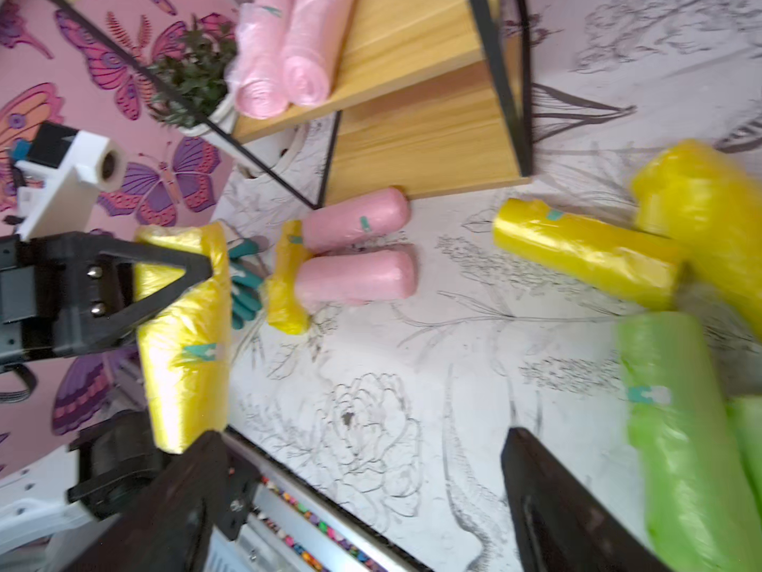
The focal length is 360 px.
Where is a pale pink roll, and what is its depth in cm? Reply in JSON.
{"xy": [372, 215], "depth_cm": 43.0}
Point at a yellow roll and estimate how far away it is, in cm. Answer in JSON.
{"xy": [632, 264], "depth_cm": 26.5}
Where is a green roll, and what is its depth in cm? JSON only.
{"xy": [703, 522], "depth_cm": 20.6}
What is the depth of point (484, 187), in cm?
40.6
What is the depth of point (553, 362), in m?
0.31
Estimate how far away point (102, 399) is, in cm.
65.6
